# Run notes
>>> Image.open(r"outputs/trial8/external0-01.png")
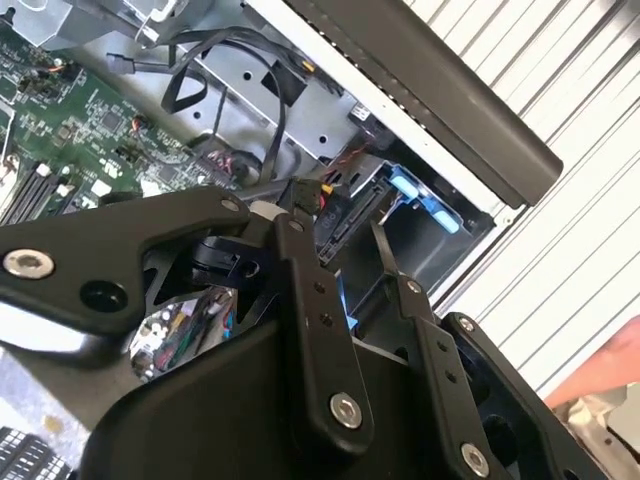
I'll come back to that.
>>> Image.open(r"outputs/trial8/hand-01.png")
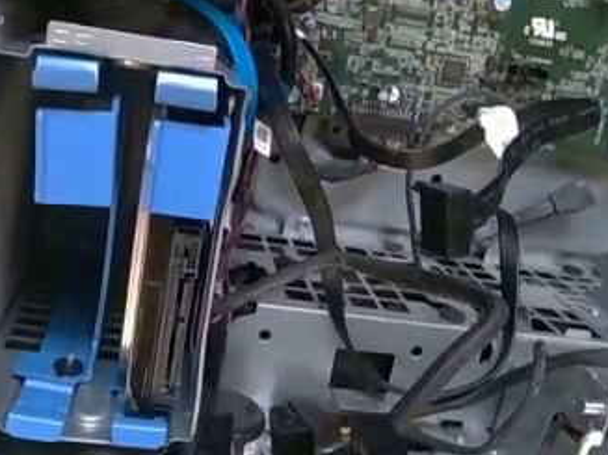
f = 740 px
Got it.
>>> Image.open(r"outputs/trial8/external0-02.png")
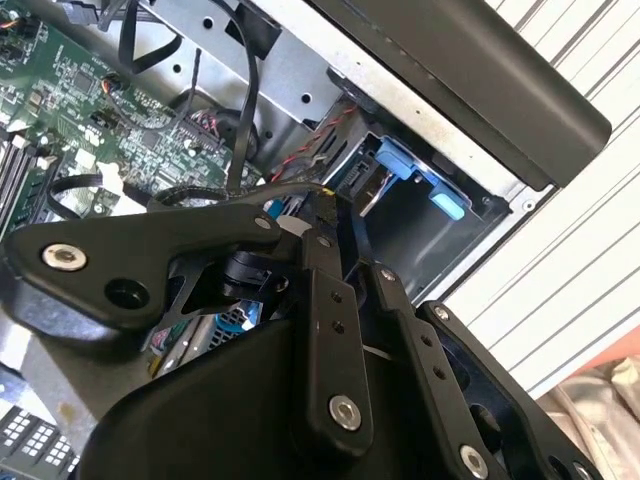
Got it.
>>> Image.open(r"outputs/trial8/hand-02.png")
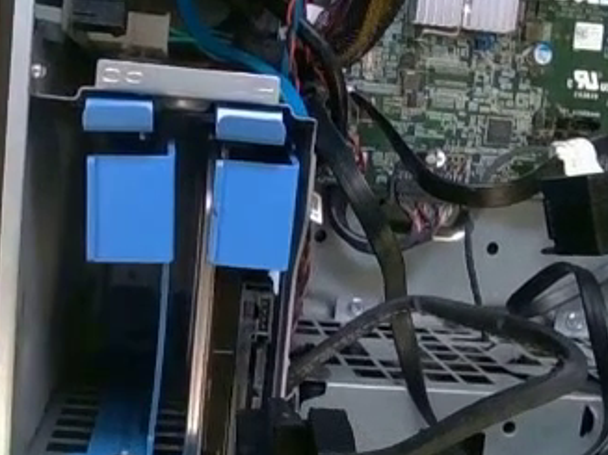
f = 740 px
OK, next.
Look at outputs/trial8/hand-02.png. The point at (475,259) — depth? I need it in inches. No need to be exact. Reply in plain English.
In camera coordinates, the point at (475,259) has a depth of 14 inches.
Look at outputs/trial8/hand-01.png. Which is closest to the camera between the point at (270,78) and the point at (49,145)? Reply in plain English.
When the point at (270,78) and the point at (49,145) are compared by distance to the camera, the closer is the point at (49,145).
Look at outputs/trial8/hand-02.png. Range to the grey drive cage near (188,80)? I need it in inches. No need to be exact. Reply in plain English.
Relative to the camera, the grey drive cage near (188,80) sits at a depth of 7 inches.
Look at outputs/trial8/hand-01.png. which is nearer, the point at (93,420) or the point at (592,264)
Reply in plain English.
Of the two, the point at (93,420) and the point at (592,264), the one nearest the camera is the point at (93,420).
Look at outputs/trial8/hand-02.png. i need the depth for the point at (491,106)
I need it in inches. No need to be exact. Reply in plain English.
Seen from the camera, the point at (491,106) lies at a depth of 13 inches.
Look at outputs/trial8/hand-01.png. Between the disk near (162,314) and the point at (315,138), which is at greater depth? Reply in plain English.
Out of the disk near (162,314) and the point at (315,138), the one further from the camera is the point at (315,138).
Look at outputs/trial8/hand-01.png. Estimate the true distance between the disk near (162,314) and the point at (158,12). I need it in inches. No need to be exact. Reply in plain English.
Taking depth into account, the disk near (162,314) and the point at (158,12) are 4 inches apart.
